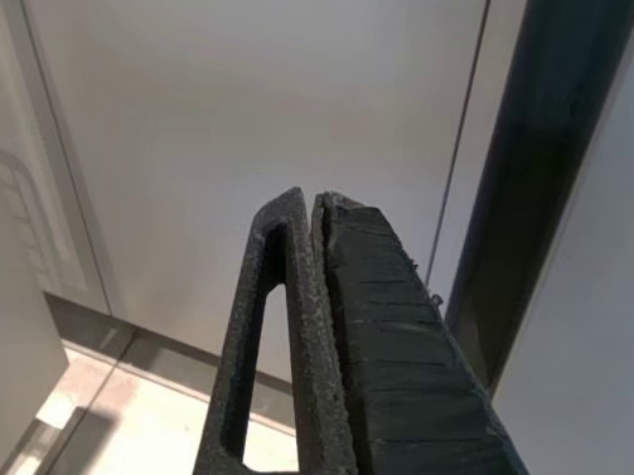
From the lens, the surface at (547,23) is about 42 centimetres away.
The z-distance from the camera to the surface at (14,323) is 67 centimetres.
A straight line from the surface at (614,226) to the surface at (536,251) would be 5 centimetres long.
